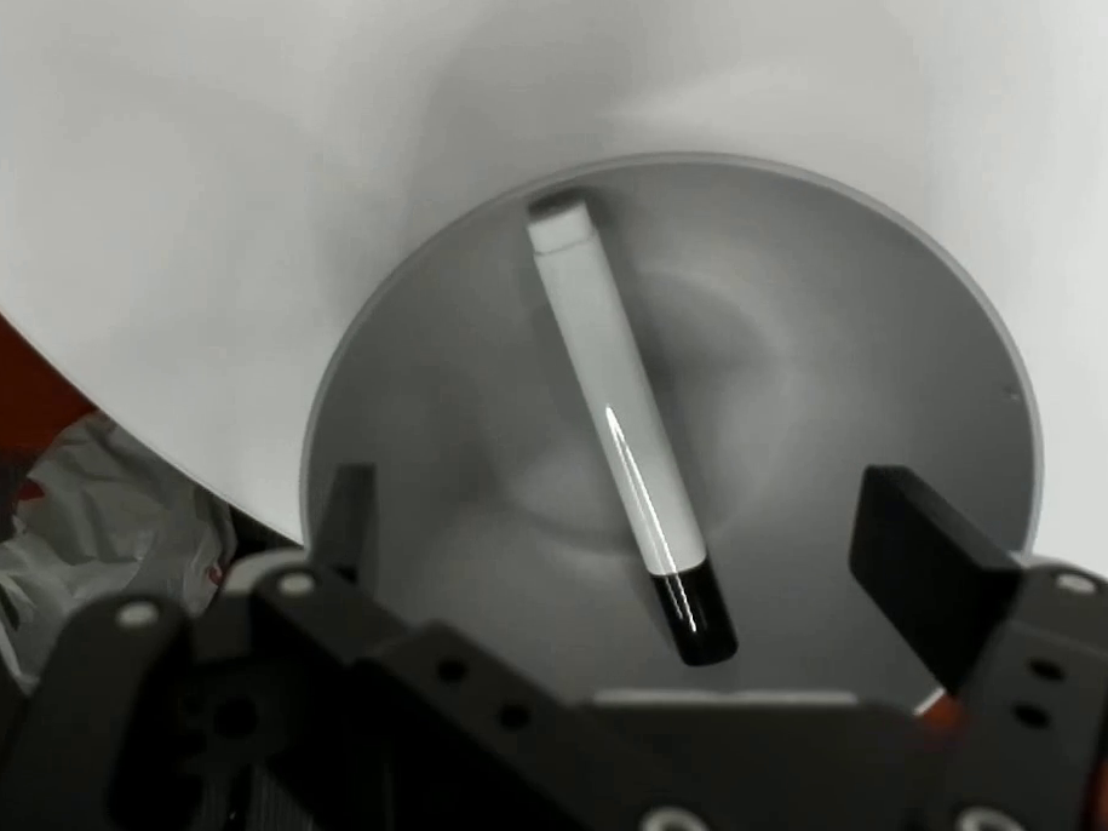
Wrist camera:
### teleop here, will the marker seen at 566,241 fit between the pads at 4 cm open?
Yep.

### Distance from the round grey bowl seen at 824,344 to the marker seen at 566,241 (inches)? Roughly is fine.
Around 4 in.

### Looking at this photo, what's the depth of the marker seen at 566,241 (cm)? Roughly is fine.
Around 21 cm.

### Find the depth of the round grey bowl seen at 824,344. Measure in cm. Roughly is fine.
Around 25 cm.

